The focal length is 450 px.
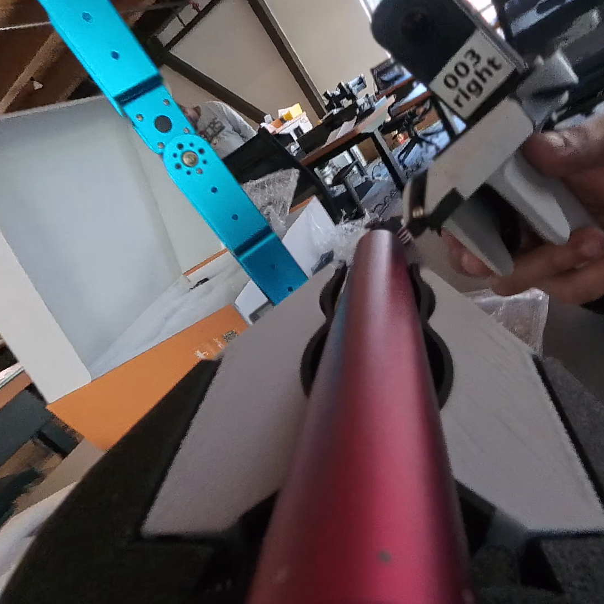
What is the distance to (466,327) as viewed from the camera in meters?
0.098

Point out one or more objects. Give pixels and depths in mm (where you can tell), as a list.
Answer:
- small screw (403, 234)
- white panel (42, 216): 581 mm

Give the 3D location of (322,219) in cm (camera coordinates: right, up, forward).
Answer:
(4.0, 12.1, 67.4)

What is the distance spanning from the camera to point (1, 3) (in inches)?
205.36

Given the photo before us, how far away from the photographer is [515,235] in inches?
7.77

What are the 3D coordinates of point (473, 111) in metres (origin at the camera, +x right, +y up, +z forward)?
(0.105, 0.113, 0.253)

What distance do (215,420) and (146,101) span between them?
0.207m

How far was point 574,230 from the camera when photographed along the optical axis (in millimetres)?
197

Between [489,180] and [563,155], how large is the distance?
1.59 inches

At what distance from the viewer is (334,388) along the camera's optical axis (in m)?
0.076

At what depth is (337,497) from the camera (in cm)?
5.5

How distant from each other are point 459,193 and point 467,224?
0.043m

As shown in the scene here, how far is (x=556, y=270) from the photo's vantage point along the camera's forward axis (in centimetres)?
20.4

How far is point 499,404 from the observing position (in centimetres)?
7.7
